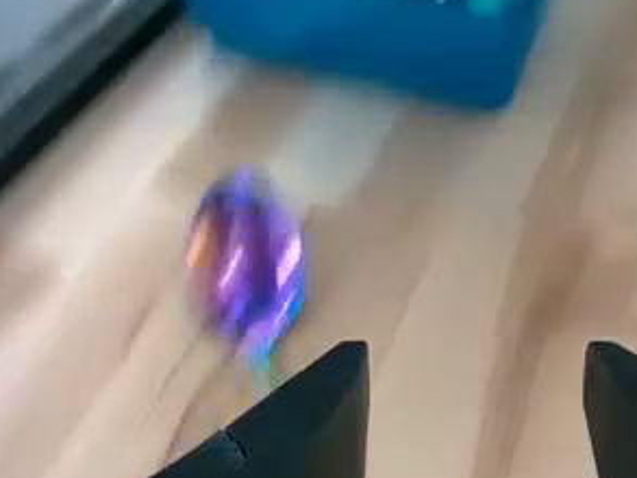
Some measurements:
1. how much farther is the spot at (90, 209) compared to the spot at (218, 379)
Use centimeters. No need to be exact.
6 centimeters.
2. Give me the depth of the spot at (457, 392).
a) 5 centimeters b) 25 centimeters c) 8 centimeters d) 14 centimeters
b) 25 centimeters
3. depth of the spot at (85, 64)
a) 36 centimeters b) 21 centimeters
a) 36 centimeters
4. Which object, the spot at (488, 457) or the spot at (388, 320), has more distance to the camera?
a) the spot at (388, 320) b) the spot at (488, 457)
a) the spot at (388, 320)
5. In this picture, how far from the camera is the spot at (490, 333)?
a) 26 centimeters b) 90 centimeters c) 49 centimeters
a) 26 centimeters
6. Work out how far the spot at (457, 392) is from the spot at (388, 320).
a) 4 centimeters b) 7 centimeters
a) 4 centimeters
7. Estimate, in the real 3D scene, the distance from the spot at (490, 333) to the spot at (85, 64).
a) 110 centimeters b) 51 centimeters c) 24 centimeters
c) 24 centimeters
